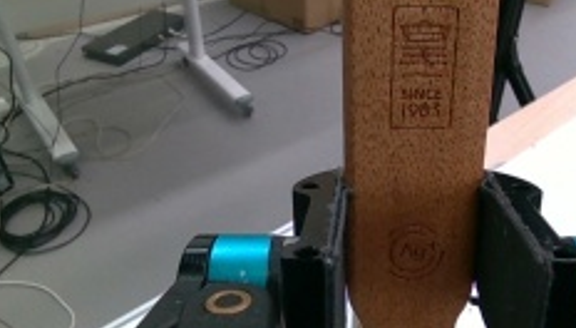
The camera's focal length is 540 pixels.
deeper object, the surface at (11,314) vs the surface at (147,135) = surface at (147,135)
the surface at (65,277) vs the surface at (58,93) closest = surface at (65,277)
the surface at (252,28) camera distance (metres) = 2.45
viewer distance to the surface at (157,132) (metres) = 1.82
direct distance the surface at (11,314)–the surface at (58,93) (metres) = 0.98
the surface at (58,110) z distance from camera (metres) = 1.94
